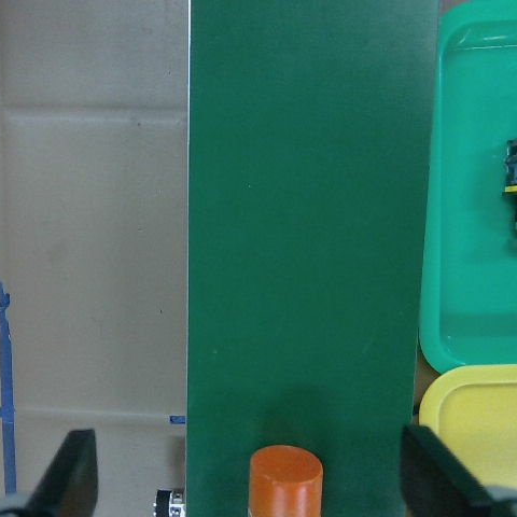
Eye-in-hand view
- Identify whether the end effector should move up or down in the wrist image to point at the orange cylinder.
= down
- How far ahead of the fingertips, along the approach axis, is the teal-green tray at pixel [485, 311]? In cm, please. A rough figure will do.
= 22
- So is the teal-green tray left of the fingers, or right of them?
= right
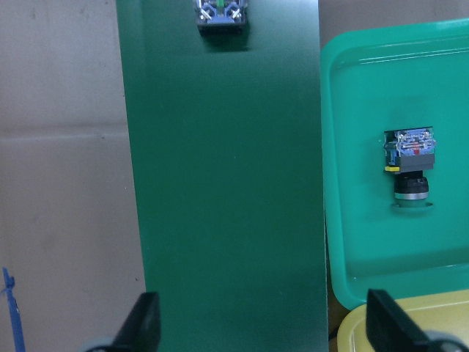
- Identify whether the end effector should move up or down in the wrist image to point at the teal-green tray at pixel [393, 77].
= up
- How far ahead of the fingertips, along the approach axis, is the teal-green tray? In cm, please. A rough figure will do.
= 18
- So is the teal-green tray left of the fingers, or right of them?
= right
